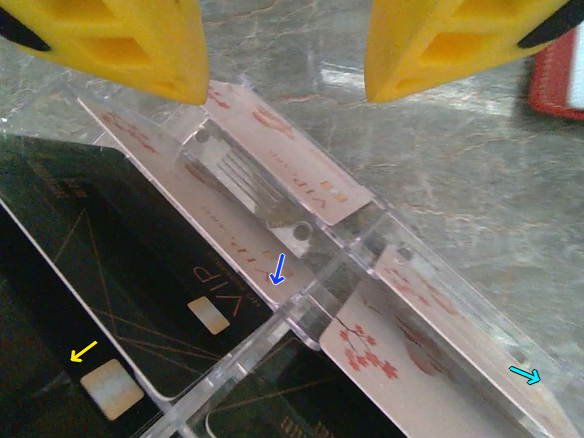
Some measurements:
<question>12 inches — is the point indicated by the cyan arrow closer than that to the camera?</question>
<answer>Yes</answer>
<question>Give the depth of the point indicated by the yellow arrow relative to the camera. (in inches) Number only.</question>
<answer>2.9</answer>
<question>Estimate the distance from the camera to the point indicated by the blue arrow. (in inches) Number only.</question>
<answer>4.0</answer>
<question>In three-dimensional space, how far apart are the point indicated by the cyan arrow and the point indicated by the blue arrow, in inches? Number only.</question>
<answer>4.8</answer>
